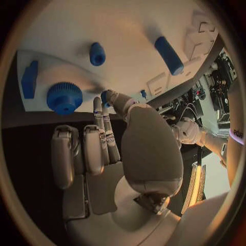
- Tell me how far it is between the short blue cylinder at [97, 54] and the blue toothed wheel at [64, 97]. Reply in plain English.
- Around 2.7 inches, point to point.
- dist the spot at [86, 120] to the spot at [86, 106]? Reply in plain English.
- About 4.7 inches apart.
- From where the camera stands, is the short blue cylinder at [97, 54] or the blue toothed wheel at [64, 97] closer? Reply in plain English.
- Should be the short blue cylinder.
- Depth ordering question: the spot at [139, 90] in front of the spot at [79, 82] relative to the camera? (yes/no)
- no
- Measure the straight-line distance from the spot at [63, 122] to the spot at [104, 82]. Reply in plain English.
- Around 7.2 inches.
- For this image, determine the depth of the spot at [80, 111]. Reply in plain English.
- The spot at [80, 111] sits about 6.2 inches away.
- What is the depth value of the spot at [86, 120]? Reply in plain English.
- Around 10.1 inches.
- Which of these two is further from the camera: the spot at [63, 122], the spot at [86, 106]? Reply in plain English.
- That's the spot at [63, 122].
